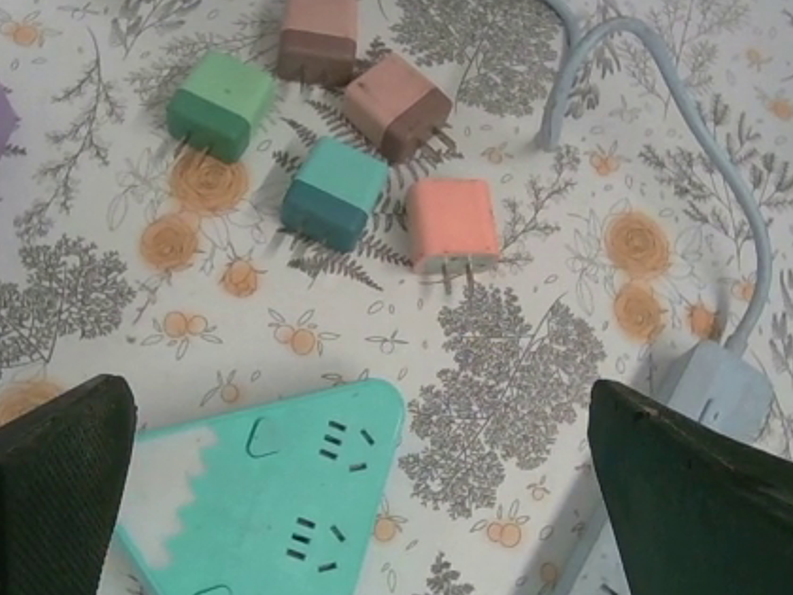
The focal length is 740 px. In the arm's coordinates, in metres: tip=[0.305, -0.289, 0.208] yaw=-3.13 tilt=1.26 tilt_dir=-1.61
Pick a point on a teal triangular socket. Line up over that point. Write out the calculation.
Teal triangular socket: pixel (248, 510)
Going straight down, the gripper lands at: (301, 495)
Gap right in the image ≈ -0.021 m
Gap up in the image ≈ -0.007 m
Image right, in the arm's axes = (cos(yaw), sin(yaw)) = (cos(-3.13), sin(-3.13)) = (-1.000, -0.012)
Image up, in the arm's axes = (-sin(yaw), cos(yaw)) = (0.012, -1.000)
Move = gap right × image right + gap up × image up = -0.021 × (-1.000, -0.012) + (-0.007) × (0.012, -1.000) = (0.021, 0.007) m
New position = tip + move = (0.305, -0.289) + (0.021, 0.007) = (0.326, -0.282) m
Length of the move = √(0.021² + 0.007²) = 0.022 m
Lined up before moving (within 0.02 m)? 0.022 ≥ 0.02, so no
